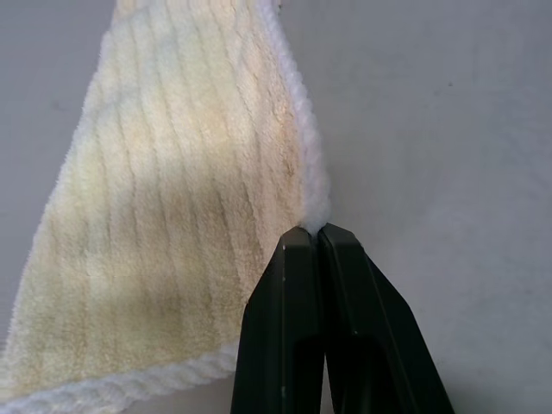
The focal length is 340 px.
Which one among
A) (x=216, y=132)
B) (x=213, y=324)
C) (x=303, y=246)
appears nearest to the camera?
(x=303, y=246)

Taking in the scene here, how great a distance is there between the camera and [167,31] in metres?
0.172

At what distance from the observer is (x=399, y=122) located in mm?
151

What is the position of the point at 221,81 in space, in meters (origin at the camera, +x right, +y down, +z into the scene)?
(-0.023, -0.054, 0.144)

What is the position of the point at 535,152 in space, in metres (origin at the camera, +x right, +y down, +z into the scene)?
(0.104, -0.022, 0.135)

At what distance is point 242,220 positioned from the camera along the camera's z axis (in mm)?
114

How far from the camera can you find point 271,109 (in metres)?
0.123

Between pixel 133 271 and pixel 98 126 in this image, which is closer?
pixel 133 271

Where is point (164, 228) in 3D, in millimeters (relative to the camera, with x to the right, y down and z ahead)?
(-40, 7, 123)

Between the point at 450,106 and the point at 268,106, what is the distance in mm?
83

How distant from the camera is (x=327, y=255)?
7.5cm

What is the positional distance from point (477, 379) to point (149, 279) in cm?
11.5

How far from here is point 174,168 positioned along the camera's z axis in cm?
13.3

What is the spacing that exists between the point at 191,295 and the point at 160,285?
0.012m

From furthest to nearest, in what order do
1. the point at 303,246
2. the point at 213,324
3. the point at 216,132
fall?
the point at 216,132 → the point at 213,324 → the point at 303,246

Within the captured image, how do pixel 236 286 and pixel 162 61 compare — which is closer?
pixel 236 286

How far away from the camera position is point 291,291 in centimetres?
6.6

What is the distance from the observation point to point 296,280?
0.068 metres

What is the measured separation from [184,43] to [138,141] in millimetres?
56

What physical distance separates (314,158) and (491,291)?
3.23 inches

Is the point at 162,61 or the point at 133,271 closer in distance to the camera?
the point at 133,271

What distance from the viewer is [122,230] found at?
12.8 cm

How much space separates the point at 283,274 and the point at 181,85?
0.115m
